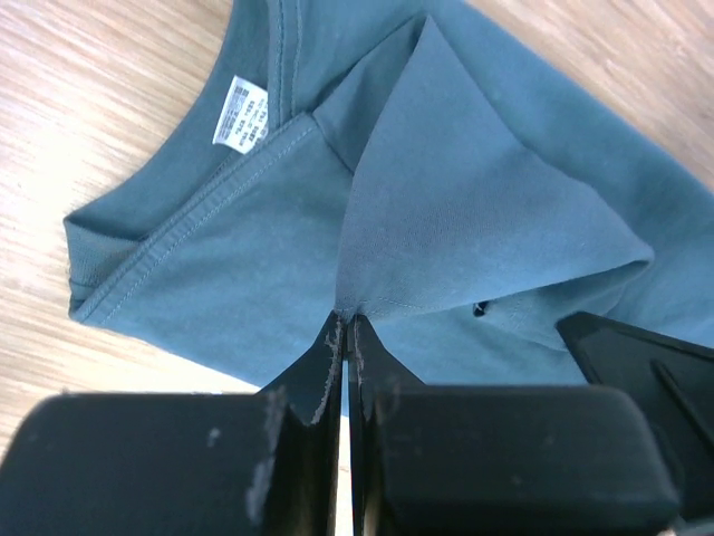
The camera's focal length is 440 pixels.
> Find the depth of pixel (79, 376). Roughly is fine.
Approximately 21 cm.
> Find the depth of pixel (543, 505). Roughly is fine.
Approximately 3 cm.
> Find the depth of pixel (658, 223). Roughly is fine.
Approximately 23 cm.
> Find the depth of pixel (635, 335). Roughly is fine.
Approximately 16 cm.
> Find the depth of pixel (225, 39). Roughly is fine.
Approximately 17 cm.
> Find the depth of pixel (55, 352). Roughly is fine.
Approximately 20 cm.
